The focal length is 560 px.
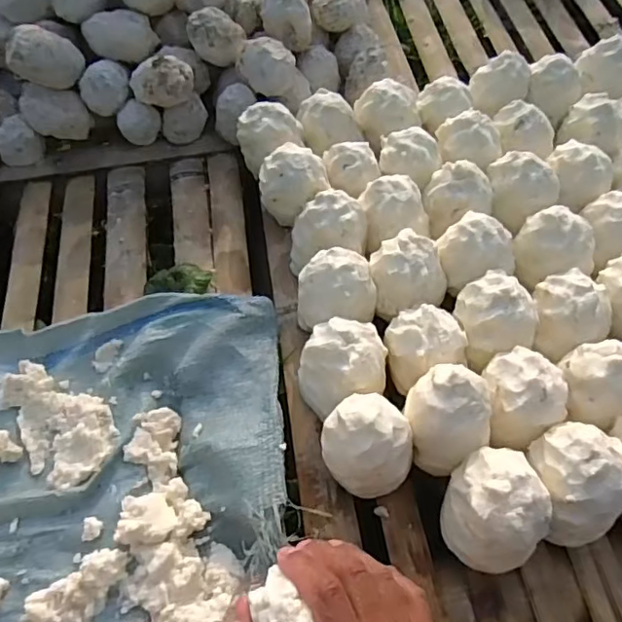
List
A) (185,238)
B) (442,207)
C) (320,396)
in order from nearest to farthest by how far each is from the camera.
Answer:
(320,396)
(442,207)
(185,238)

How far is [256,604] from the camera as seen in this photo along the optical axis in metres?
0.36

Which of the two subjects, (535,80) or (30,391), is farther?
(535,80)

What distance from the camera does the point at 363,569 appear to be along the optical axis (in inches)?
14.46

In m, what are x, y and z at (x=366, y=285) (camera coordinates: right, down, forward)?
(0.058, -0.027, 0.584)

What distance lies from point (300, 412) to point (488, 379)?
0.657 feet

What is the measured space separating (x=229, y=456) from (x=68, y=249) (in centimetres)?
36.8

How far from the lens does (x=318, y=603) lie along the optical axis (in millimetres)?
337

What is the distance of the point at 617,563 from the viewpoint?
0.56 metres

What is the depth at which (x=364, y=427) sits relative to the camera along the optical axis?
49.0 centimetres

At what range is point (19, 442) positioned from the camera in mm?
596

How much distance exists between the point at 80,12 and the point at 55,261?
1.067ft

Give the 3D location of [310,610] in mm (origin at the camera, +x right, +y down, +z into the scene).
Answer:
(-1, 177, 343)

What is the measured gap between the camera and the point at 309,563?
1.181 ft

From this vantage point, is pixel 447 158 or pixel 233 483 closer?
pixel 233 483

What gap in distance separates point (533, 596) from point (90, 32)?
2.684 feet

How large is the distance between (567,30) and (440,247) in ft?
1.89

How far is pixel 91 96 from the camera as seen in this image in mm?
716

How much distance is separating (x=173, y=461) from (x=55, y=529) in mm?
125

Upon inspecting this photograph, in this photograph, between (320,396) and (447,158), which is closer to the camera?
(320,396)

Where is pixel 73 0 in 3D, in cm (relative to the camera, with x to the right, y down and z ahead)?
(-30.4, -39.7, 68.9)

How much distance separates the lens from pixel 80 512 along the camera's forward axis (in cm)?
56.9

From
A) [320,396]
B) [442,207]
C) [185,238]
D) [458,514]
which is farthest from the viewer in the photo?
[185,238]
